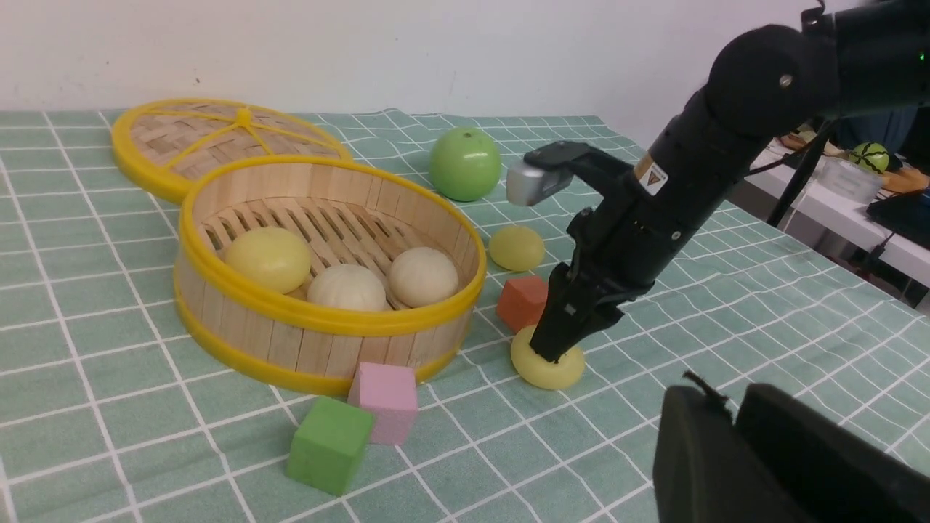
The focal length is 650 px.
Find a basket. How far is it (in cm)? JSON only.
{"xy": [363, 215], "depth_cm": 57.2}
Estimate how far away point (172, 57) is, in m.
0.678
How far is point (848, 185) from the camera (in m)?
1.180
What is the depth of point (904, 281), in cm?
109.3
